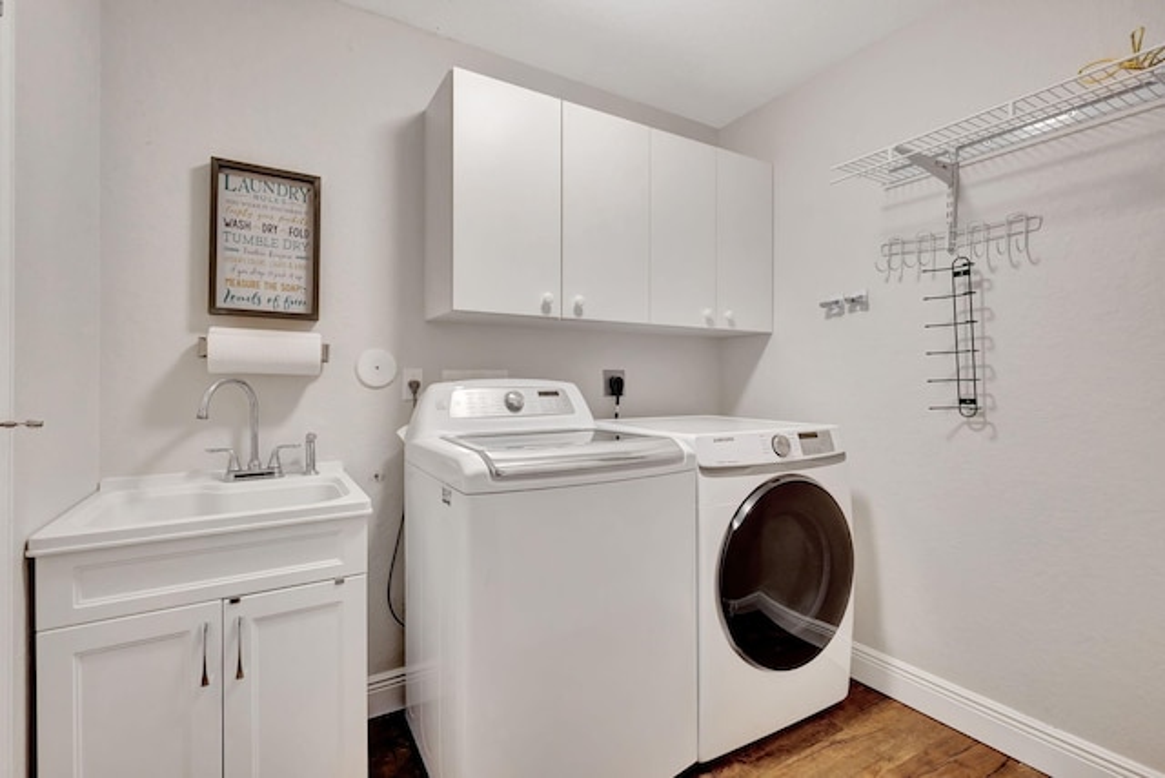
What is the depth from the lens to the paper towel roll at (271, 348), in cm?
159.1
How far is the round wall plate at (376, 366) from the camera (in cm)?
185.5
